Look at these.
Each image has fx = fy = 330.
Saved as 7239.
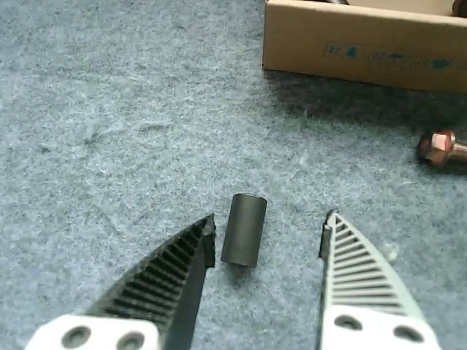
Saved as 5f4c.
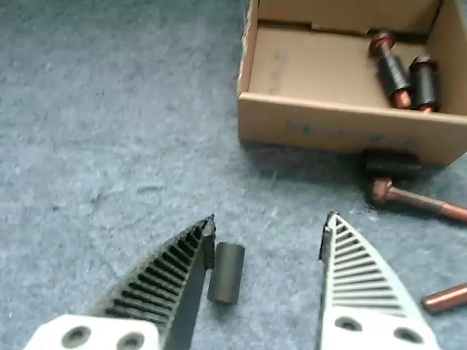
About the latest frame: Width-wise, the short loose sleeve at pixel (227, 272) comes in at 1.7 cm.
